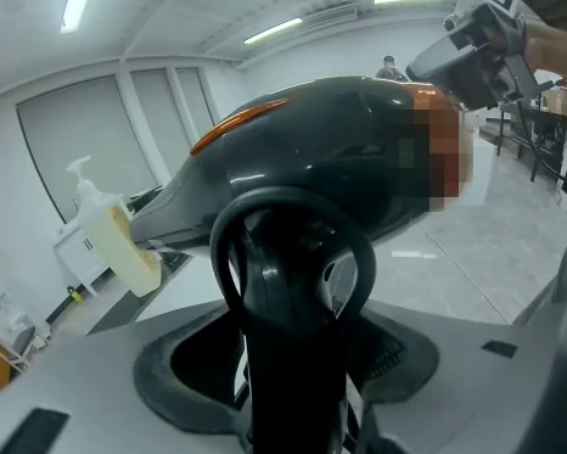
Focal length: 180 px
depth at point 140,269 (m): 0.32
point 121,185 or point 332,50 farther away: point 332,50
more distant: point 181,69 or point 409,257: point 181,69
